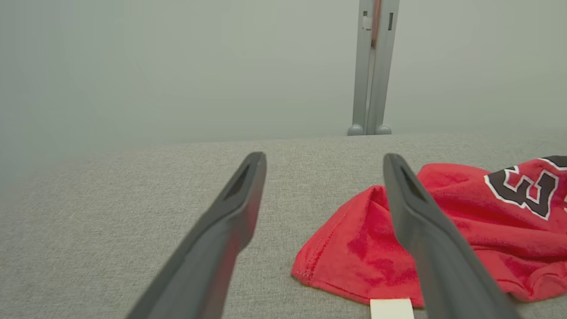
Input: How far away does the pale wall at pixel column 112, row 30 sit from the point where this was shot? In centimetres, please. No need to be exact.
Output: Around 61cm
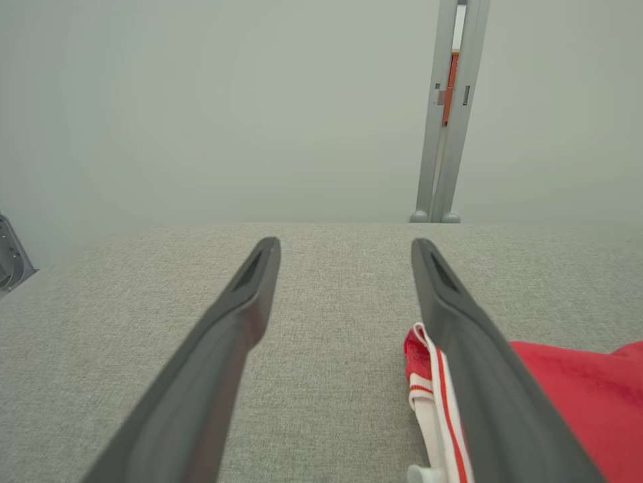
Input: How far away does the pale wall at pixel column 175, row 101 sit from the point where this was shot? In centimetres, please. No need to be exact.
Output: Around 63cm
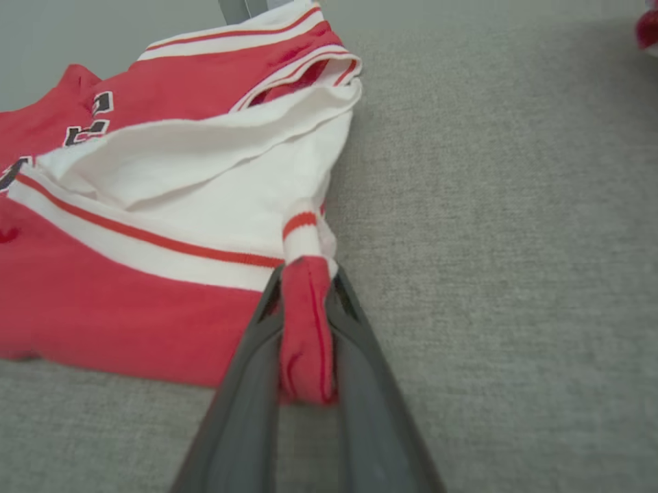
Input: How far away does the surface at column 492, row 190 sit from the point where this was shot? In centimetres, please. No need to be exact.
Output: Around 12cm
